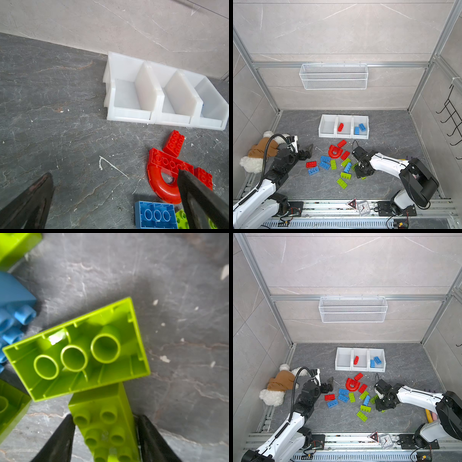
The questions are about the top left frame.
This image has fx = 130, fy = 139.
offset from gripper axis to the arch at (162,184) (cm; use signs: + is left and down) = -8.9, +14.3
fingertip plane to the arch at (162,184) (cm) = 9.6
